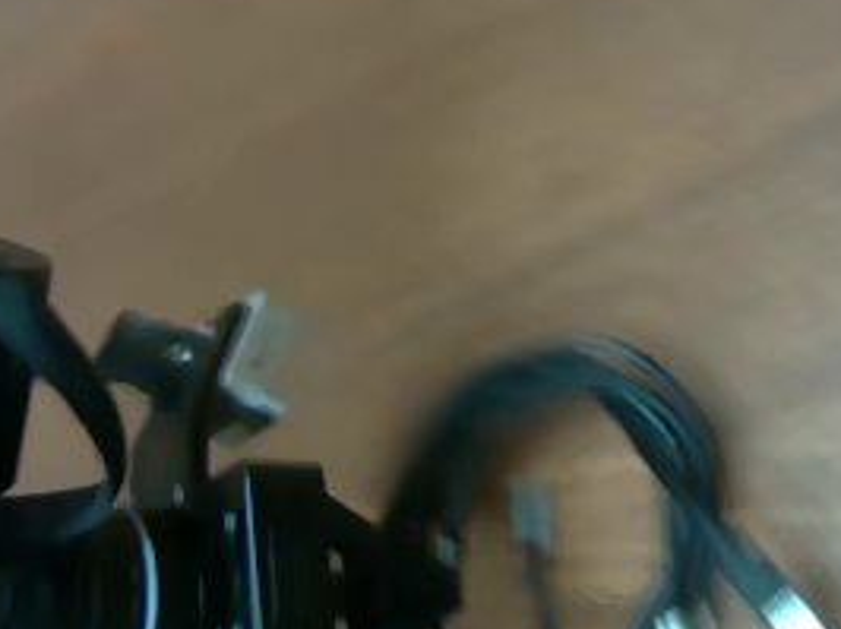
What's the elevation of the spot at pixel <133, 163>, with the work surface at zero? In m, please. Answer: It's 0.000 m up.
